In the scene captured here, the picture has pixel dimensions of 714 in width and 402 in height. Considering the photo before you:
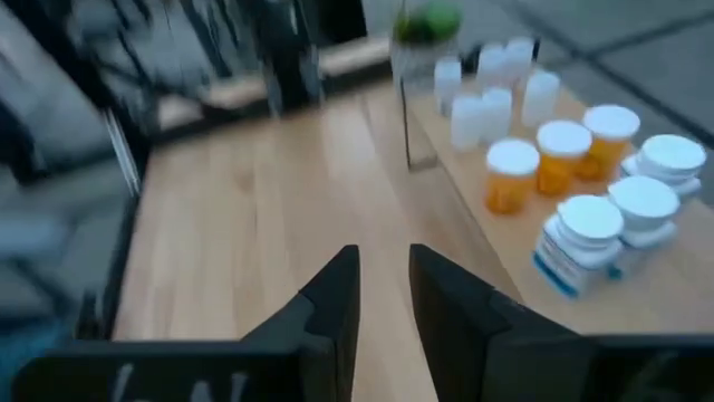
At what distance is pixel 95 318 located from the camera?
0.54 meters

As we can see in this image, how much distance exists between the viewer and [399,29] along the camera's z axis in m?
0.65

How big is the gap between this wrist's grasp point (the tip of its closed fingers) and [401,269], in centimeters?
41.4

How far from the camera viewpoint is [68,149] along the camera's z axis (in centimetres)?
84.2

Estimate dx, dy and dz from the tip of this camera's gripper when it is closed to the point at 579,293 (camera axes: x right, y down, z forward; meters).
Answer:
(0.176, 0.056, 0.189)

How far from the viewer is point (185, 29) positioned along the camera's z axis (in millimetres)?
1063

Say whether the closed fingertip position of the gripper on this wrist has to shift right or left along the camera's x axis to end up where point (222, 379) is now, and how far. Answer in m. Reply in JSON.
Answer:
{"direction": "left", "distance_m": 0.024}

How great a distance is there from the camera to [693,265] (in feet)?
0.99

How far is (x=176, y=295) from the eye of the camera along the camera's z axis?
0.55 m

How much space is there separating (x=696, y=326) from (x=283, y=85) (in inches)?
28.58

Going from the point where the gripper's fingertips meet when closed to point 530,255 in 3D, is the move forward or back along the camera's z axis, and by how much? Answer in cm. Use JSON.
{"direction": "forward", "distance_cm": 22.8}

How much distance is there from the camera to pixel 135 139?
0.79 meters

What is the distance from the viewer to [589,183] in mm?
372

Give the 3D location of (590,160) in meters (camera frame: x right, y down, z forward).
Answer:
(0.234, -0.043, 0.358)

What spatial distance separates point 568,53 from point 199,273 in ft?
7.37

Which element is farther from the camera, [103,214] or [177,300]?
[103,214]

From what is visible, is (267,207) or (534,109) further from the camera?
(267,207)

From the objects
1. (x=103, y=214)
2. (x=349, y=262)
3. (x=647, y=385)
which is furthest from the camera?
(x=103, y=214)

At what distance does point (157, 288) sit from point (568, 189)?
0.58 meters

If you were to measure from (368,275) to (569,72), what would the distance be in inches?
77.27

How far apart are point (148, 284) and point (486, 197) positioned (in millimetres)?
523

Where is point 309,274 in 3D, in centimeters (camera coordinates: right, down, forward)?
(-6.5, 10.4, 53.5)

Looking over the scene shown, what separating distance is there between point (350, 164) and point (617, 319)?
0.46 meters

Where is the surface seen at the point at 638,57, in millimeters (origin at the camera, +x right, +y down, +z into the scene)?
(1487, -760, 1881)

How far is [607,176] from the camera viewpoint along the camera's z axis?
0.37 meters

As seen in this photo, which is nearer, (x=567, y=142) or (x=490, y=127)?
(x=567, y=142)

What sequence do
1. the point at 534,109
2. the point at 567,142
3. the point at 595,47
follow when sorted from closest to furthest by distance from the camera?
the point at 567,142 → the point at 534,109 → the point at 595,47
